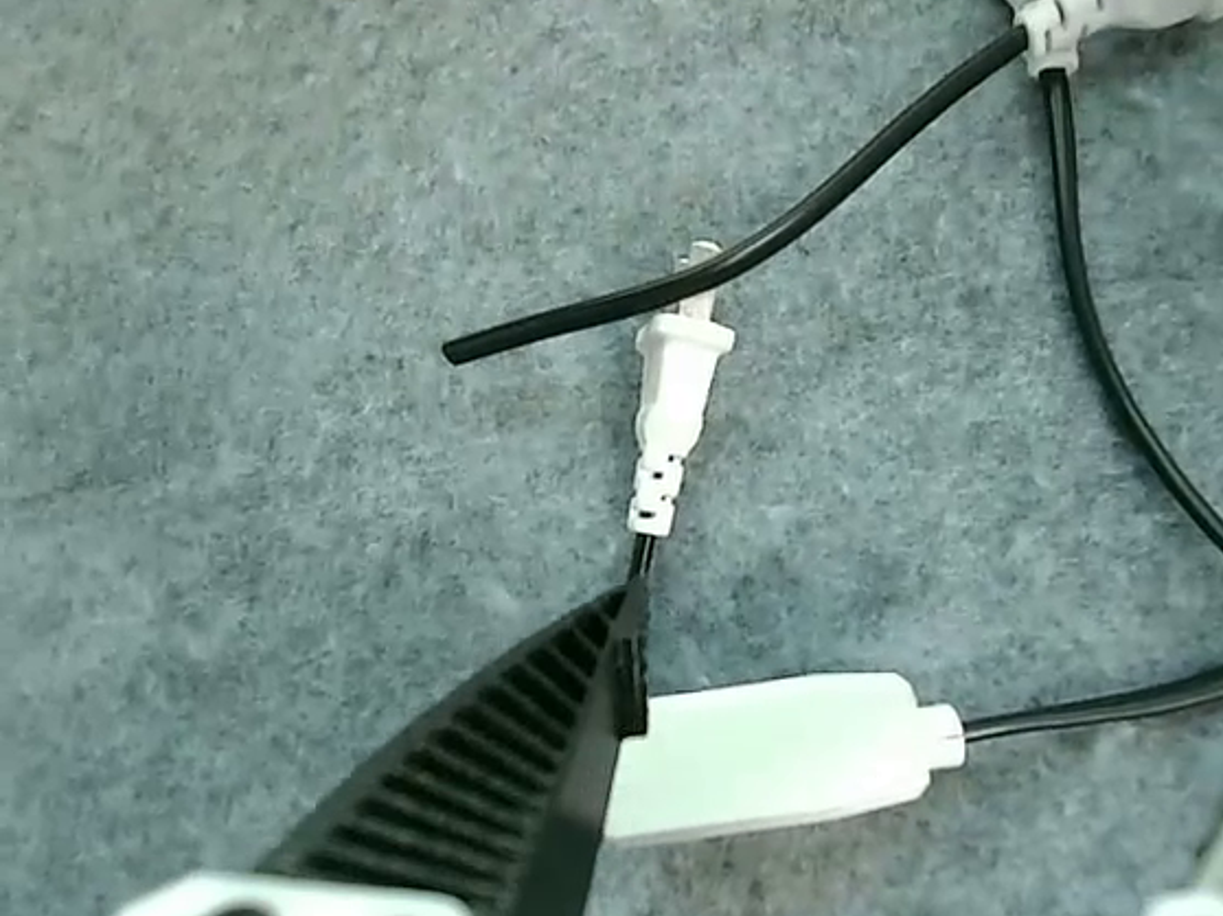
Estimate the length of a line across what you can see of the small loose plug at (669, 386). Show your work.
Real span ≈ 4.0 cm
Endpoints: (629, 507), (699, 297)
Span in the image = √((699 − 629)² + (507 − 297)²) = 221 px
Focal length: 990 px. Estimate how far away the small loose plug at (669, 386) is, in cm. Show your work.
Distance from the camera = focal length × real span ÷ span in the image = 990 × 4.0 ÷ 221 = 17.9 cm
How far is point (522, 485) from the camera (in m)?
0.191
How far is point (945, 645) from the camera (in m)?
0.172
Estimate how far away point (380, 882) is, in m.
0.081
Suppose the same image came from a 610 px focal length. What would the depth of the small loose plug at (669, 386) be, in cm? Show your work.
Distance from the camera = focal length × real span ÷ span in the image = 610 × 4.0 ÷ 221 = 11.0 cm
